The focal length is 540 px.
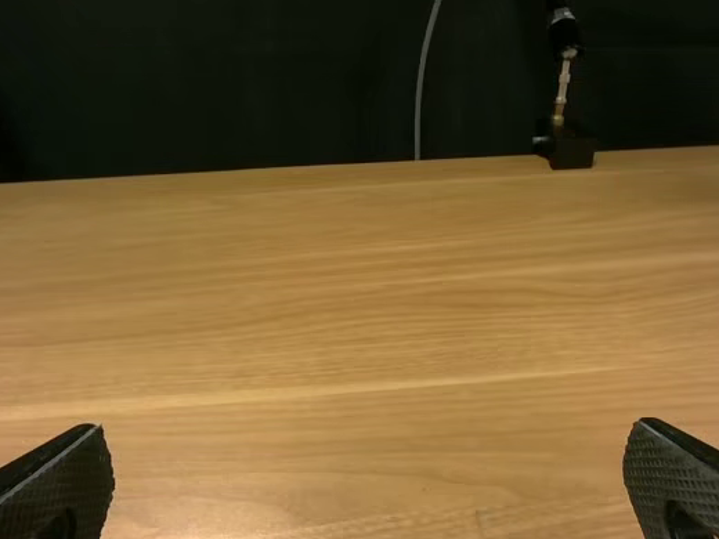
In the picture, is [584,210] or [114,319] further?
[584,210]

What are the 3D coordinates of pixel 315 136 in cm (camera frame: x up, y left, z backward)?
(17.0, 5.5, -68.6)

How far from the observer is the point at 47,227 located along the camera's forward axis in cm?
49.2

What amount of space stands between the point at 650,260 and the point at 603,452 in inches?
8.17

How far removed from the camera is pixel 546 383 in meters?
0.310

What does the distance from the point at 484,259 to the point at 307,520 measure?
25.1 centimetres

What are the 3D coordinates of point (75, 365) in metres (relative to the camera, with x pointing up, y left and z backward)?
(-0.059, 0.175, -0.332)

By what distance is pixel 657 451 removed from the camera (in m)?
0.073

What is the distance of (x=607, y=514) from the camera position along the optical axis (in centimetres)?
24.0

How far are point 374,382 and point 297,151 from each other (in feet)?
1.463

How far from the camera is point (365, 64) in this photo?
0.644 metres

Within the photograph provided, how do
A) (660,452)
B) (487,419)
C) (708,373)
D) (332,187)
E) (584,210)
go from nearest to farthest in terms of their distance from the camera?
(660,452) < (487,419) < (708,373) < (584,210) < (332,187)

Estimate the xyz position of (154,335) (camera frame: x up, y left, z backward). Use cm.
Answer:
(-4.3, 13.5, -35.7)

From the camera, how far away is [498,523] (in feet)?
0.781

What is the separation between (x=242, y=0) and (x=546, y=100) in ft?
1.263

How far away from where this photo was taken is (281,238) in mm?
463

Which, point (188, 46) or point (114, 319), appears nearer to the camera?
point (114, 319)

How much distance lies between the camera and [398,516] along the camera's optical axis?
9.56 inches

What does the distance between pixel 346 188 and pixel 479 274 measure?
193mm

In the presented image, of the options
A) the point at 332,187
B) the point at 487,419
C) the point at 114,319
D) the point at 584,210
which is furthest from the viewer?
the point at 332,187

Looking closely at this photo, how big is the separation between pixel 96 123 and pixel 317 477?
1.854ft

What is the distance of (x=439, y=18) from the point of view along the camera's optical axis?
24.45 inches

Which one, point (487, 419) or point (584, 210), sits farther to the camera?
point (584, 210)
